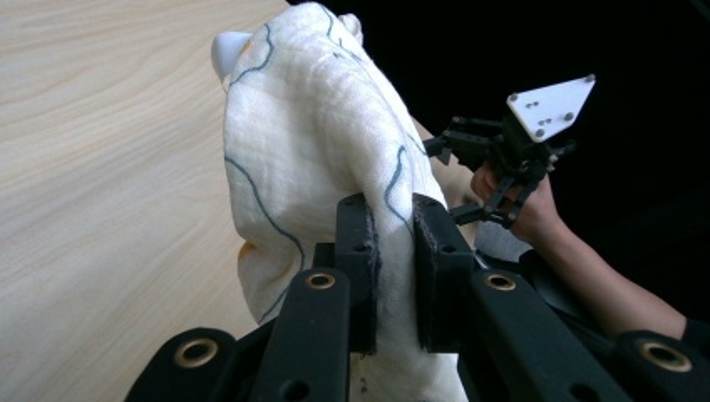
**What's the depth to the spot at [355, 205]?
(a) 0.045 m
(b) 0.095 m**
b

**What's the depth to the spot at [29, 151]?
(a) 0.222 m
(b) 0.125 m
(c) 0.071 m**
a

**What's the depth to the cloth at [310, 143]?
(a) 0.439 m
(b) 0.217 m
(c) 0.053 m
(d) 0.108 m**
d

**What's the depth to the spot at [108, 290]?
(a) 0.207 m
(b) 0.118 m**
a

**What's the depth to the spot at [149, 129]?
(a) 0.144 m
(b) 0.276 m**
b

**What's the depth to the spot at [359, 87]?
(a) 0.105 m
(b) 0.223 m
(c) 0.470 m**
a

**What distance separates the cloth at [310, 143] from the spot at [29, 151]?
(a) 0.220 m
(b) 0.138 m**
a

